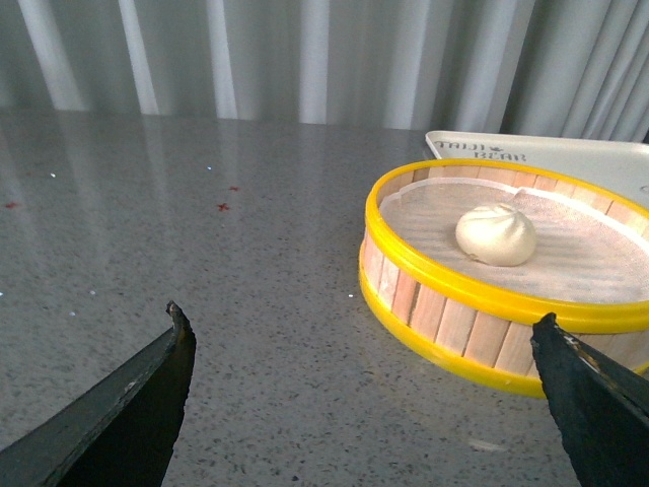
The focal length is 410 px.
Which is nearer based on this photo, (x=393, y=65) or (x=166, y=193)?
(x=166, y=193)

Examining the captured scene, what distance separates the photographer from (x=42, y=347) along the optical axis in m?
0.254

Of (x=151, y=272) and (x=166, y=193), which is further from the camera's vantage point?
(x=166, y=193)

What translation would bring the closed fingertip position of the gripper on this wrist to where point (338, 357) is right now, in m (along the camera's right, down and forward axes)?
(0.000, 0.047, 0.155)

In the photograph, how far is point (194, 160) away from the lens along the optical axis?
546 millimetres

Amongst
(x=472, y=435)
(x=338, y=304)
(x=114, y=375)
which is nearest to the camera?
(x=114, y=375)

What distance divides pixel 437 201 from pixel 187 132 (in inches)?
18.01

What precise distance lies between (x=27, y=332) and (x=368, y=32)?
2.074 feet

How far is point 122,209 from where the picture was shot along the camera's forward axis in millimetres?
416

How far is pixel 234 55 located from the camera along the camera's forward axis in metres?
0.653

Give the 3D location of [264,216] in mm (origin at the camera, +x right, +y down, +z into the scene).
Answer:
(-61, -34, 416)

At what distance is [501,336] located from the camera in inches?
8.87

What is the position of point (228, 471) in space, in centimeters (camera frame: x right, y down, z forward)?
(-4.6, 10.6, 19.3)

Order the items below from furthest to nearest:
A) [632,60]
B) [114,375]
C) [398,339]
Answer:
[632,60] → [398,339] → [114,375]

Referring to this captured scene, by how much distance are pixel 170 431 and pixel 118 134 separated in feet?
2.192

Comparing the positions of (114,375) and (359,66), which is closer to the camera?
(114,375)

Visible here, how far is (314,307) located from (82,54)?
676mm

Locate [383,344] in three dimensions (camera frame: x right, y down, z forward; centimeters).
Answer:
(4.0, 6.3, 26.9)

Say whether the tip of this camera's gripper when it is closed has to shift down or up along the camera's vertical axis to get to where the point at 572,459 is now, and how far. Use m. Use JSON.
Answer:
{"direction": "down", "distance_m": 0.024}

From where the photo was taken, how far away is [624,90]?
0.680 metres

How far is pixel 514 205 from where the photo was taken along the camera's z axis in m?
0.390

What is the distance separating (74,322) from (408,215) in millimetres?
271

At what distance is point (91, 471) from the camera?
0.062 meters

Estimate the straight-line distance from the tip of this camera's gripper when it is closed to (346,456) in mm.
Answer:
130

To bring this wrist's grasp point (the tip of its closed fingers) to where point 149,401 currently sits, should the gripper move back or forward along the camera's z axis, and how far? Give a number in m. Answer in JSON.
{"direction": "back", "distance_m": 0.025}

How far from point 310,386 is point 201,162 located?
396 millimetres

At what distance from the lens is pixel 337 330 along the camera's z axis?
0.914 feet
